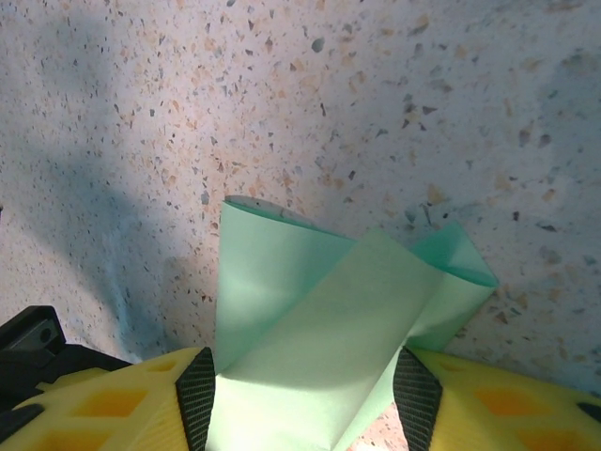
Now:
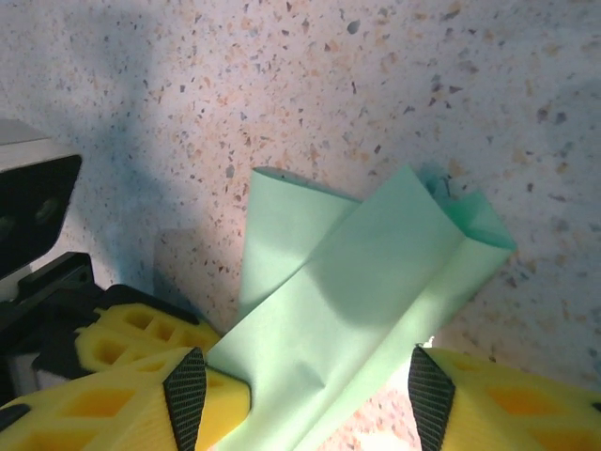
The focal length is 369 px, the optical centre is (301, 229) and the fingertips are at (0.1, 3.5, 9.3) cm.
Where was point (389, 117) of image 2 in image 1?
[361, 141]
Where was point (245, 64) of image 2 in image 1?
[212, 86]
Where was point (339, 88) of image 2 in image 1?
[308, 110]
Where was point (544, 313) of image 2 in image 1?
[539, 351]
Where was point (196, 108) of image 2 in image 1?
[167, 133]
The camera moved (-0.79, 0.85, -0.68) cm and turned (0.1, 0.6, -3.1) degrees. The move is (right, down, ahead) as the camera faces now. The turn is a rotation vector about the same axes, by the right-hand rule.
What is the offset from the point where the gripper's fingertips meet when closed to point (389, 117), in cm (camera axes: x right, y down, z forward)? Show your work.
Same point in image 1: (361, 141)
Lens distortion: small
With the camera's turn undone = (361, 141) rotated by (-0.1, -0.6, 3.1) degrees = (362, 145)
Shift in y = 145 − 117 = 28 px
Pixels from centre = 145 − 229 = -84 px
Depth = (focal length × move down − pixels from centre × move ahead) / shift = (369 × 0.85 − (-84) × (-0.68)) / 28 = (313.65 − 57.12) / 28 = 256.53 / 28 = 9.2 cm
Right of the camera = (x − centre x) × depth / focal length = (389 − 301) × 9.2 / 369 = 2.2 cm
Down from the camera = (y − centre y) × depth / focal length = (117 − 229) × 9.2 / 369 = -2.8 cm
Offset = (right, down, depth) − fingertips = (2.2, -2.8, 9.2) − (0.1, 3.5, 9.3) = (2.1, -6.3, -0.1) cm
Is that point where the fingertips would close? no
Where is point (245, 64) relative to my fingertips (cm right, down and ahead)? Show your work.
Same point in image 1: (212, 86)
Lens distortion: small
With the camera's turn undone = (212, 86) rotated by (-0.1, -0.6, 3.1) degrees = (216, 82)
Shift in x = 216 − 245 = -29 px
Pixels from centre = 216 − 301 = -85 px
Depth = (focal length × move right − pixels from centre × move ahead) / shift = (369 × (-0.79) − (-85) × (-0.68)) / (-29) = (-291.51 − 57.8) / (-29) = -349.31 / (-29) = 12.0 cm
Right of the camera = (x − centre x) × depth / focal length = (245 − 301) × 12.0 / 369 = -1.8 cm
Down from the camera = (y − centre y) × depth / focal length = (64 − 229) × 12.0 / 369 = -5.4 cm
Offset = (right, down, depth) − fingertips = (-1.8, -5.4, 12.0) − (0.1, 3.5, 9.3) = (-1.9, -8.9, 2.7) cm
Is that point where the fingertips would close? no
